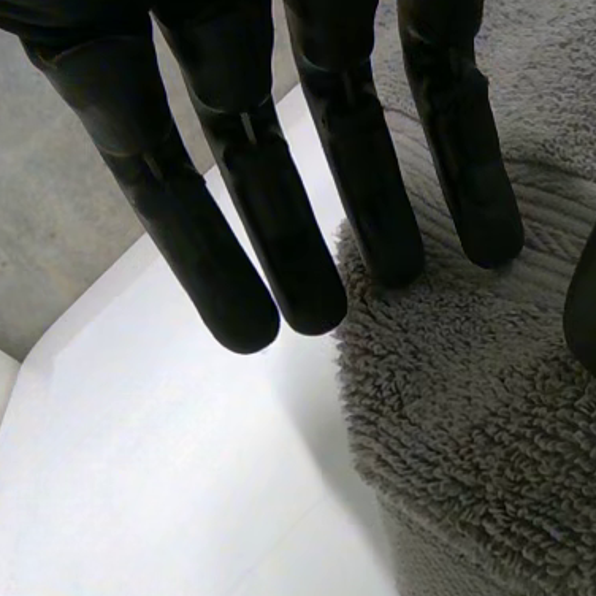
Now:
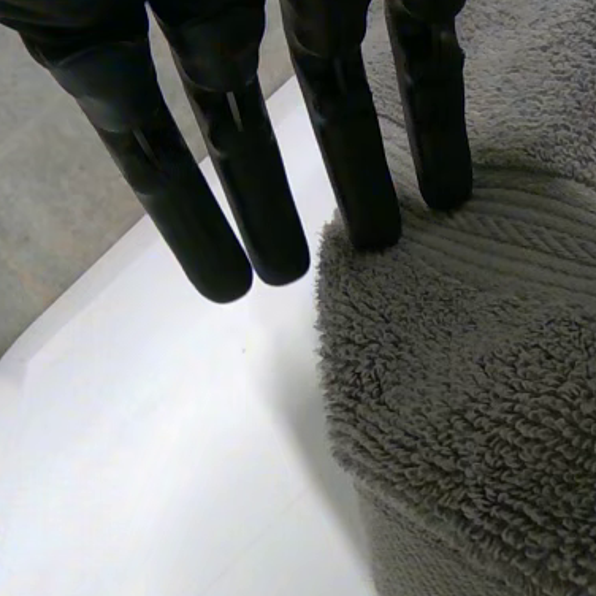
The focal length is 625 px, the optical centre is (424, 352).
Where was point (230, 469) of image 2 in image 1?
[253, 473]
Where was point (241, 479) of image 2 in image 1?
[264, 483]
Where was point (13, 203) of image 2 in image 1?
[39, 200]
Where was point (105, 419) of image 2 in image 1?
[131, 417]
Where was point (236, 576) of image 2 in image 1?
[260, 579]
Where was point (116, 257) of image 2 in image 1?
[139, 253]
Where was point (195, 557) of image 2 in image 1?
[220, 559]
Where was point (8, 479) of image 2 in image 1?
[39, 474]
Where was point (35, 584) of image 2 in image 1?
[67, 579]
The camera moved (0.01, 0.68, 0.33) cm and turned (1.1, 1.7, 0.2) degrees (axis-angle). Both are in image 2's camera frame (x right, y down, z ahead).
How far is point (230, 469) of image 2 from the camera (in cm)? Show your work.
Same point in image 1: (253, 473)
Lens distortion: small
Without the rotation = (253, 473) rotated by (-1.1, -1.7, -0.2) degrees = (233, 487)
Shift in y = 487 - 469 = 18 px
Pixels from centre = 487 - 352 = 135 px
Depth = (focal length × move down - pixels from centre × move ahead) / shift = (625 × 0.68 - 135 × 0.33) / 18 = (425 - 44.55) / 18 = 380.45 / 18 = 21.1 cm
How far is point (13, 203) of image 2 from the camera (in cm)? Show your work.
Same point in image 1: (39, 200)
Lens distortion: small
Without the rotation = (39, 200) rotated by (-1.1, -1.7, -0.2) degrees = (14, 211)
Shift in y = 211 - 203 = 8 px, too small to triangulate
Depth by eye ≈ 56.2 cm
